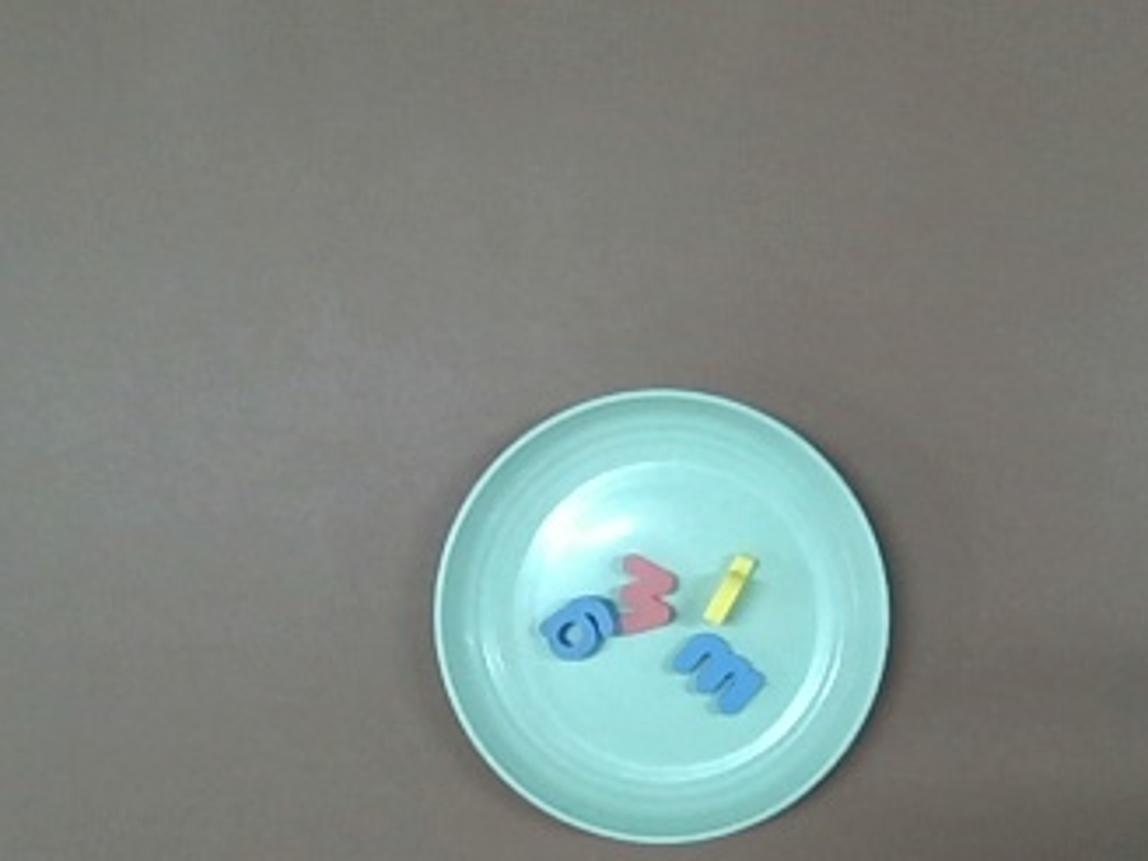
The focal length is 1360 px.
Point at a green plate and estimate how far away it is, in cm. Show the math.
Location: (642, 750)
Edges: (435, 617), (887, 617)
Span in pixels = 887 - 435 = 452 px
Physical span ≈ 19.9 cm
Distance from the camera = focal length · physical span / span in pixels = 1360 · 19.9 / 452 = 59.9 cm
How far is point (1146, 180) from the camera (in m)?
0.615
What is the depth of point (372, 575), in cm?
61.9
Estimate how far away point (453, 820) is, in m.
0.623
